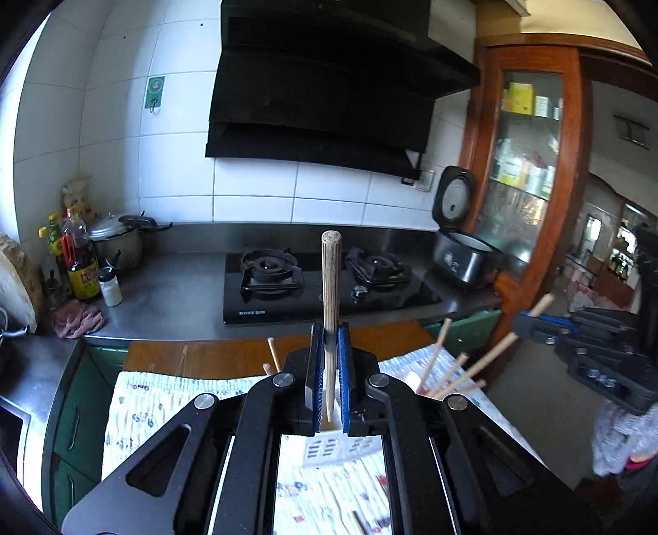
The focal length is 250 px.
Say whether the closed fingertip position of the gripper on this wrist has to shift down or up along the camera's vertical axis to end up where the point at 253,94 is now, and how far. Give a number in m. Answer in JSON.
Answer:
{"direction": "up", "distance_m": 0.614}

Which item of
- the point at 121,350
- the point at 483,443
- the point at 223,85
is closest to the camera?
the point at 483,443

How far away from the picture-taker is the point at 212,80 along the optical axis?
0.676m

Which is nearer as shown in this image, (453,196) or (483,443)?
(483,443)

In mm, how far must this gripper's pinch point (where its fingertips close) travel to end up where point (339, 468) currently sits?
342

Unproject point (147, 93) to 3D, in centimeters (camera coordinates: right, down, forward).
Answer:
(-70.1, -65.4, 59.2)

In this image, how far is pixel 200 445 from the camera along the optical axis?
0.157 feet

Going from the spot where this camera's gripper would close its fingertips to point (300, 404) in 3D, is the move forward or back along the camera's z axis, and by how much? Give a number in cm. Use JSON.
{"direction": "back", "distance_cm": 5.8}

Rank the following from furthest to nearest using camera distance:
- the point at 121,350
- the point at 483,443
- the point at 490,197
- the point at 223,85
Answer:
the point at 490,197, the point at 223,85, the point at 121,350, the point at 483,443

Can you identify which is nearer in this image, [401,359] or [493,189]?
[401,359]

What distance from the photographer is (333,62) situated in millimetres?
705

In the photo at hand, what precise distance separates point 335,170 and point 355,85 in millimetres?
372

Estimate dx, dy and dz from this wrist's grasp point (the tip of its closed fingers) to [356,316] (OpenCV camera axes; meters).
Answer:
(0.073, 0.115, 0.616)

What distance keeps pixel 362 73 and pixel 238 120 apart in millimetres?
493

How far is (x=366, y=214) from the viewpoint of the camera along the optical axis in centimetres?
116.0

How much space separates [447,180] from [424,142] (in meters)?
0.198

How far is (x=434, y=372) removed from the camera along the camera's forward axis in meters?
0.534

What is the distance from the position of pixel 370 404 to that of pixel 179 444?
2.41 inches

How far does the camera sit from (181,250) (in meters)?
0.911

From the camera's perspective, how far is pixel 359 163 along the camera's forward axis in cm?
97.2

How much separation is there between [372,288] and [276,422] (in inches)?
33.69

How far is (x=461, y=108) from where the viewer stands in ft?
3.402

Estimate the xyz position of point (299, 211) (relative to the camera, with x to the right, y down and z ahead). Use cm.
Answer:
(-13.8, -23.0, 104.8)

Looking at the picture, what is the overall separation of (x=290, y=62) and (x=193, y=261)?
2.675ft

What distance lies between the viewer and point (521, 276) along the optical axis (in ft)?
3.052

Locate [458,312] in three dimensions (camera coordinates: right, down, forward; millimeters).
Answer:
(467, 174, 847)

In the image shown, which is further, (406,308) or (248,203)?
(248,203)
